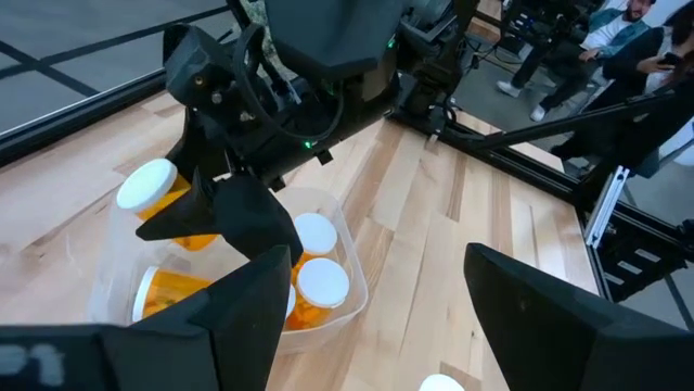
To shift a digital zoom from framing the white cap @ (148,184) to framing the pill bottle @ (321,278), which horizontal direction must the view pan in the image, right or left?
Right.
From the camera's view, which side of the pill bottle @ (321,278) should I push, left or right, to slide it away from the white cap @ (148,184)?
Left.
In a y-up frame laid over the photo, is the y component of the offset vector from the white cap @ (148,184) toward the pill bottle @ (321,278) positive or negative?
Negative.
